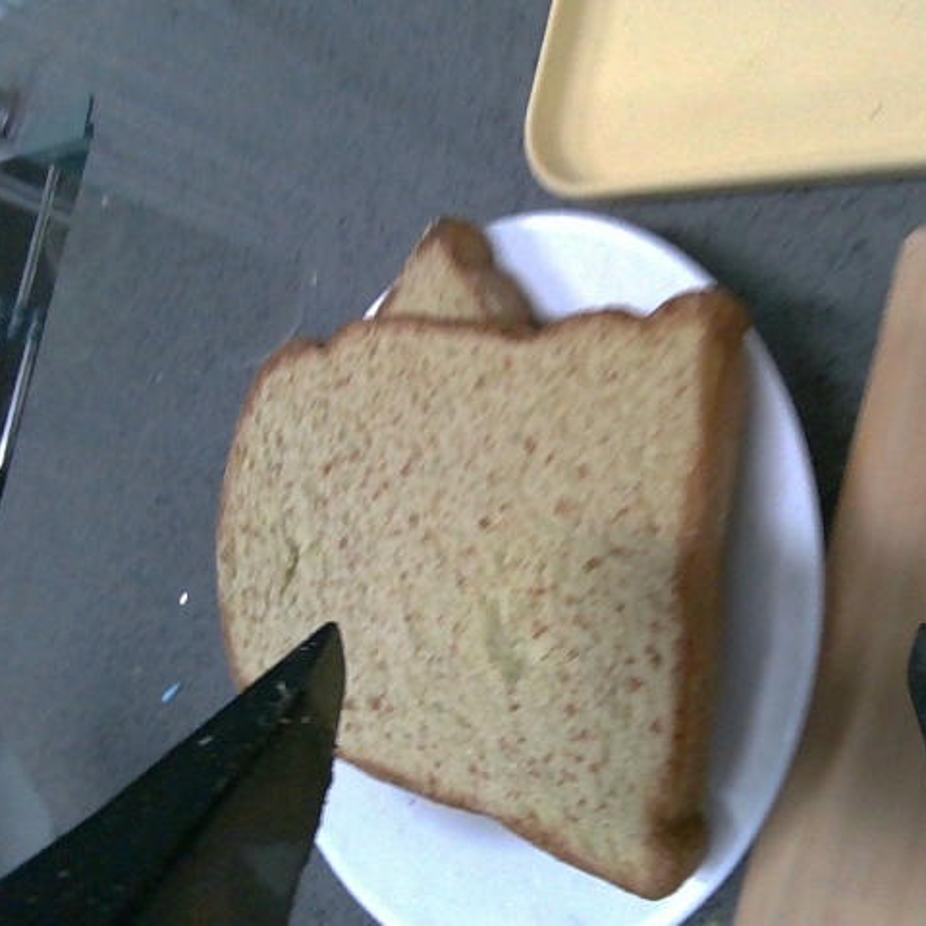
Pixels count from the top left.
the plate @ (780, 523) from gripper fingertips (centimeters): 6
